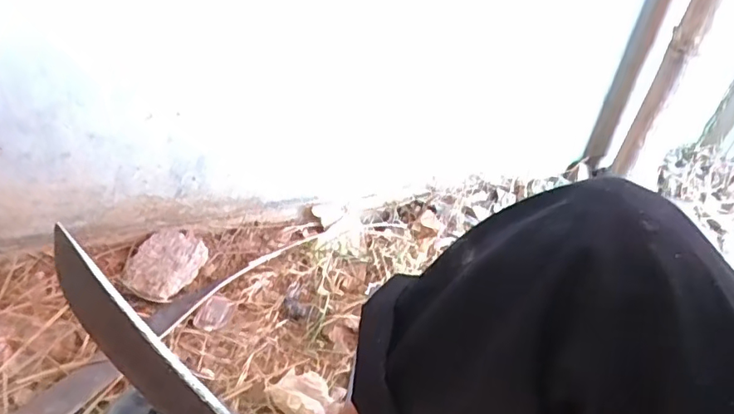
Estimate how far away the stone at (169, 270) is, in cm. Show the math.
Endpoints: (191, 233), (138, 296)
Actual span ≈ 11.8 cm
Apparent span = √((191 − 138)² + (296 − 233)²) = 82 px
Focal length ≈ 560 px
Distance from the camera = focal length × actual span / apparent span = 560 × 11.8 / 82 = 80.6 cm
